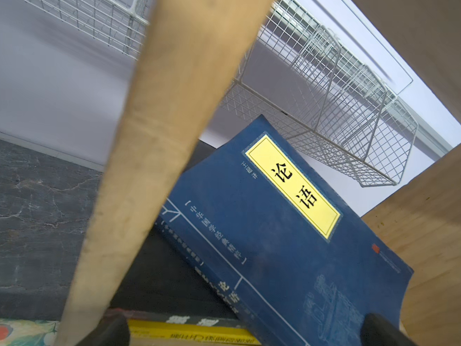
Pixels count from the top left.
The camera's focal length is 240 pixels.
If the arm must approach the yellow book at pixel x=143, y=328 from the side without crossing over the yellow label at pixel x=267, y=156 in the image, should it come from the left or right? Left.
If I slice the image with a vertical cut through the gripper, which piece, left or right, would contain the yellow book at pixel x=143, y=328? Left.
